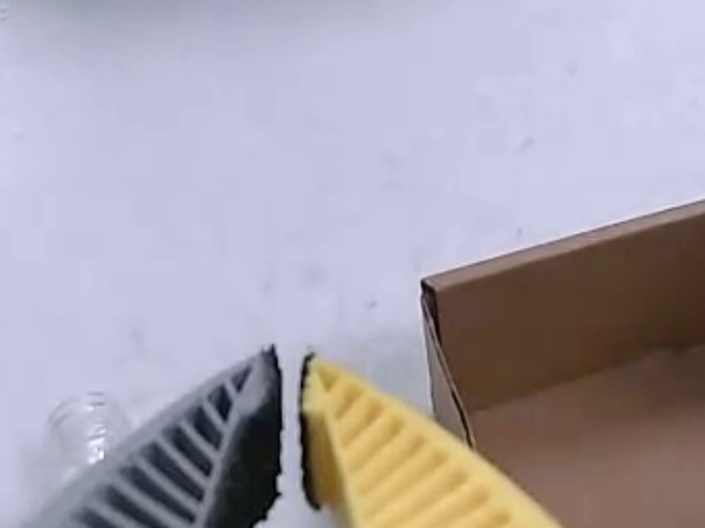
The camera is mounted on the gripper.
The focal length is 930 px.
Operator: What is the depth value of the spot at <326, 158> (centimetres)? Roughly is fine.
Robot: I'd estimate 31 cm.
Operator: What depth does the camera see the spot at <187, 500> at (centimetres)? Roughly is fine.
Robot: 10 cm or so.
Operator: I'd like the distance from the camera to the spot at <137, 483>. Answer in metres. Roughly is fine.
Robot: It's about 0.10 m away.
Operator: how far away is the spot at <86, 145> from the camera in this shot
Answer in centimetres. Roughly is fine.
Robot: About 32 cm.
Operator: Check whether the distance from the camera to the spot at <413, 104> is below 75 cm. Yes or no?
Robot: yes
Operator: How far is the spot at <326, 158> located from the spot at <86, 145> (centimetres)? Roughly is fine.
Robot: They're about 8 cm apart.
